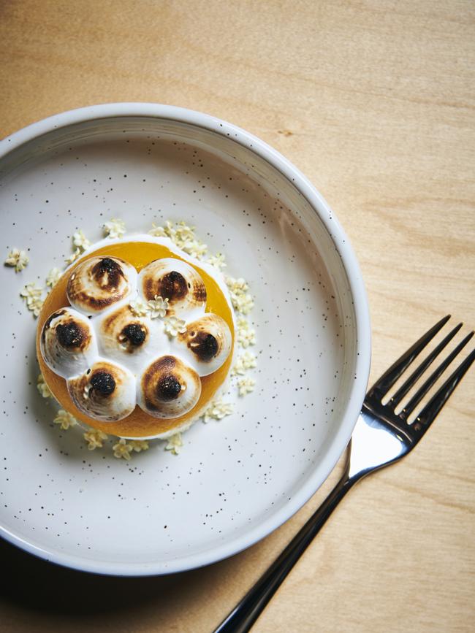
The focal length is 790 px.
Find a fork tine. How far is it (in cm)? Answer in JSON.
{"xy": [422, 367], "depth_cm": 33.1}
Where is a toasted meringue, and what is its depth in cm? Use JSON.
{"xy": [130, 337], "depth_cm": 29.0}
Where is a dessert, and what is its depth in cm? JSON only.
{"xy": [140, 336], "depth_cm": 29.0}
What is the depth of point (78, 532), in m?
0.32
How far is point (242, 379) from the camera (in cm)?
33.5
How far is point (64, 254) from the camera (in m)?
0.34
